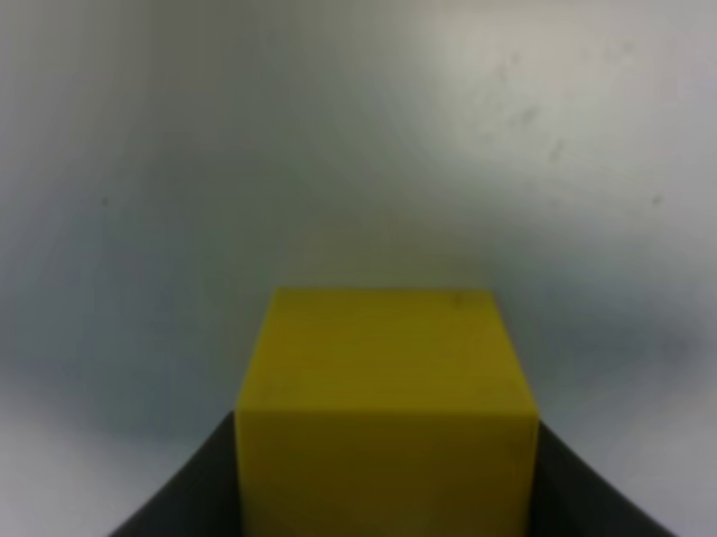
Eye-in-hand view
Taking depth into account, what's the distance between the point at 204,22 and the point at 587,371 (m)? 0.100 m
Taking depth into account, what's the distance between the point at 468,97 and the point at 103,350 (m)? 0.092 m
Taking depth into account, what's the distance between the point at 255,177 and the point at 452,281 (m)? 0.043 m
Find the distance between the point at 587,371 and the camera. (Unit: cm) 14.2 cm
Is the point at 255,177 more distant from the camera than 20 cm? no
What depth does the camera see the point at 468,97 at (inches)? 4.7 in
